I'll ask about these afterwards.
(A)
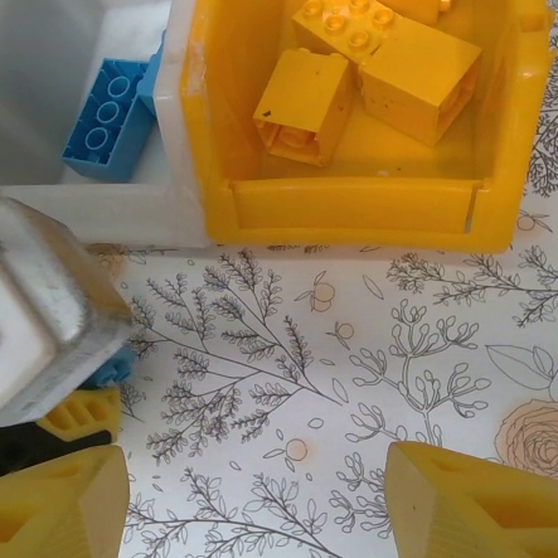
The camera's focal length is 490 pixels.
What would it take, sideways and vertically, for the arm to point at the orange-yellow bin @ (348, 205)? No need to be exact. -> right 4 centimetres, up 2 centimetres
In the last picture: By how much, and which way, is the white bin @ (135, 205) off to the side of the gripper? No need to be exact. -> left 5 centimetres
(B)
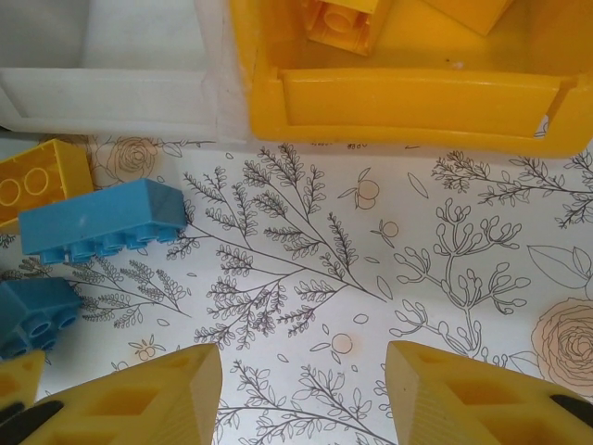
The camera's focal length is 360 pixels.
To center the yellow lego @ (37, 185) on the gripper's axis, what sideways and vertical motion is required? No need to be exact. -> left 12 centimetres, up 2 centimetres
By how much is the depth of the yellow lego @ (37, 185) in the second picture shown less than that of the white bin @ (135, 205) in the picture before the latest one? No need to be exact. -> 5 centimetres
